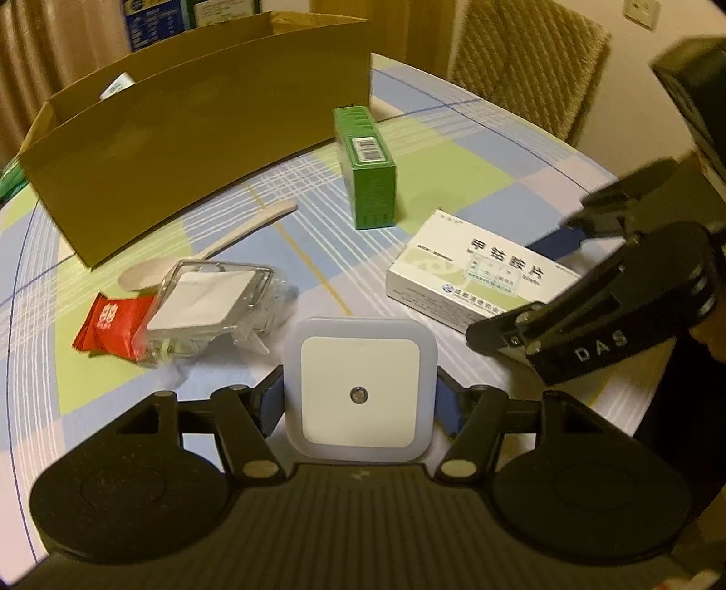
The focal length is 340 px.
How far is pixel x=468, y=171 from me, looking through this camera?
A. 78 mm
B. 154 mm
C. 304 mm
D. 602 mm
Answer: C.
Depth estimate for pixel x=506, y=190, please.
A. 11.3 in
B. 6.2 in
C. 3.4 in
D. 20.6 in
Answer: A.
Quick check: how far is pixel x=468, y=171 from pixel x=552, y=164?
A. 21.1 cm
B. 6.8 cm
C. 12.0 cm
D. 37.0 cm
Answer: C.
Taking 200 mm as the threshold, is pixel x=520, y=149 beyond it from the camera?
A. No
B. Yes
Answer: B.
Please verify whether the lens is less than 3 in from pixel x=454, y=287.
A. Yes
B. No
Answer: B.
